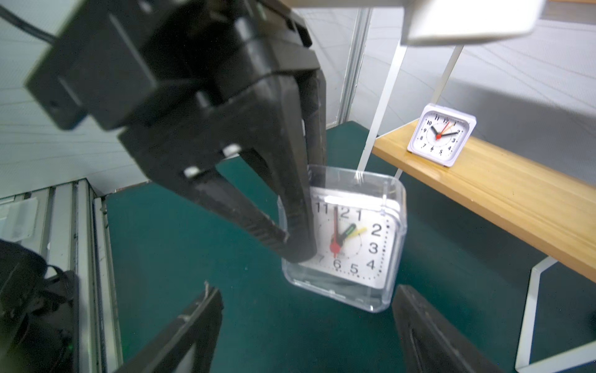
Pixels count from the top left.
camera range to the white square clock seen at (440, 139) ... 26.9 centimeters
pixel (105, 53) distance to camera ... 5.2 centimeters
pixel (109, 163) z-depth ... 41.2 centimeters
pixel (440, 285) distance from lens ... 34.8 centimeters
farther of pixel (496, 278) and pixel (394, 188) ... pixel (496, 278)
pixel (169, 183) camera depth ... 8.1 centimeters
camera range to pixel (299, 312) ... 28.5 centimeters
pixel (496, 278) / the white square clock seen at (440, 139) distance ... 29.1 centimeters
